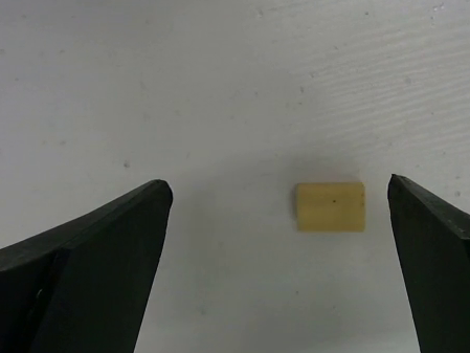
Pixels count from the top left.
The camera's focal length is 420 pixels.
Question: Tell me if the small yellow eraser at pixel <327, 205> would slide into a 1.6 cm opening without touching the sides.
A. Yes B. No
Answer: B.

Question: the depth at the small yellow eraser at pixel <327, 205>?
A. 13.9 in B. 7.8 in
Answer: B.

